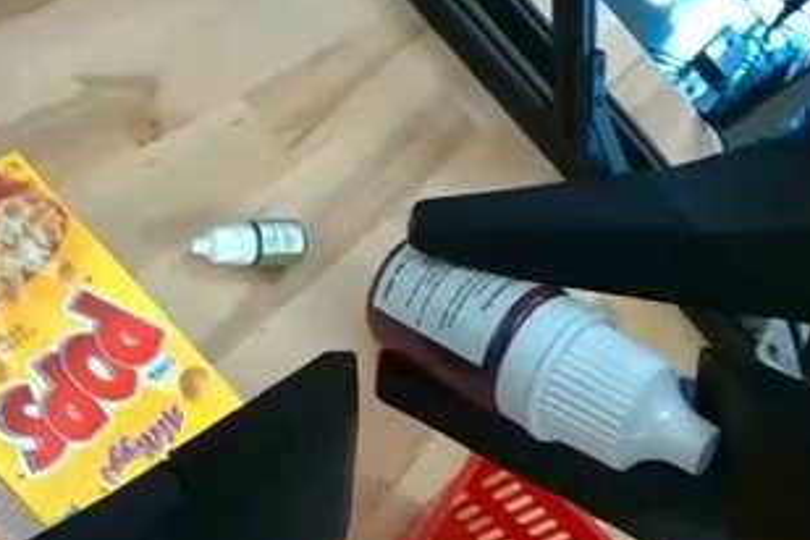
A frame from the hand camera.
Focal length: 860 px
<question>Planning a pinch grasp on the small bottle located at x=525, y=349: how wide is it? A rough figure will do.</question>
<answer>17 mm</answer>
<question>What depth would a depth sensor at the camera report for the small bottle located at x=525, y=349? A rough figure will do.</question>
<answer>105 mm</answer>
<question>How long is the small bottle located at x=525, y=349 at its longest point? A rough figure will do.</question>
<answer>48 mm</answer>
